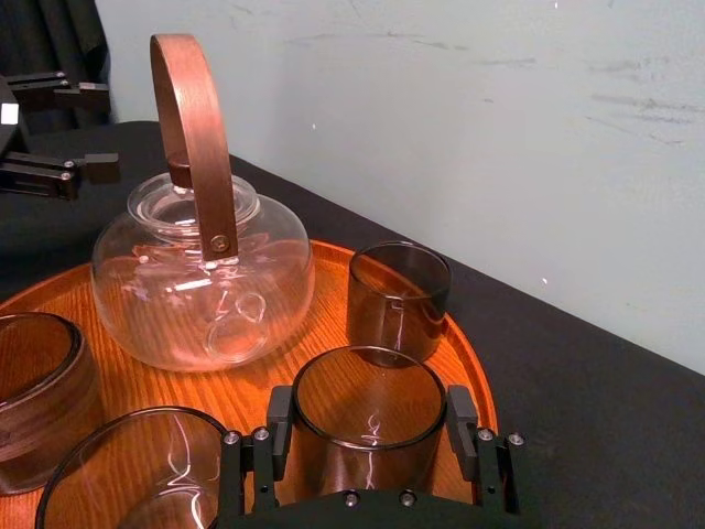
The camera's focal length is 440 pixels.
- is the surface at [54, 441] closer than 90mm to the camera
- no
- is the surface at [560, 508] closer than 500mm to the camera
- yes
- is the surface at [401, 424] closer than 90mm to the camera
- no
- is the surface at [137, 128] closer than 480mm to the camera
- no
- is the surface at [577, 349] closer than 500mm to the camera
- yes
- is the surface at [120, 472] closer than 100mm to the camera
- no
